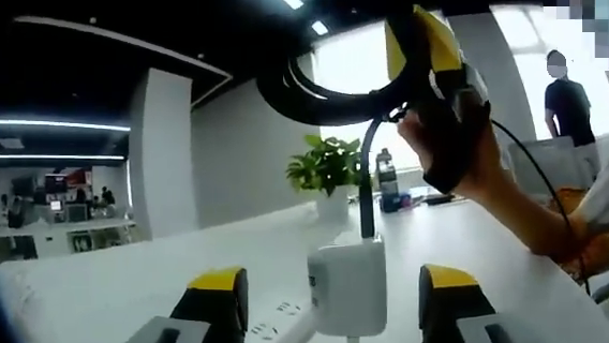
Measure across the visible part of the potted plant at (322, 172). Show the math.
Actual span ≈ 32.1 cm
Edges: (318, 214), (326, 139)
Span in the image = √((326 - 318)² + (214 - 139)²) = 75 px
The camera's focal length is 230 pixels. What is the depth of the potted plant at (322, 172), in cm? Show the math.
Distance = focal length × actual span / span in the image = 230 × 32.1 / 75 = 98.4 cm
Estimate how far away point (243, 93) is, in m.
3.079
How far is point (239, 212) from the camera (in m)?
3.054
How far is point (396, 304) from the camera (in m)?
0.223
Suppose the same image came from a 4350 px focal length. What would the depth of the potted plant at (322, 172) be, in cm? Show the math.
Distance = focal length × actual span / span in the image = 4350 × 32.1 / 75 = 1861.8 cm
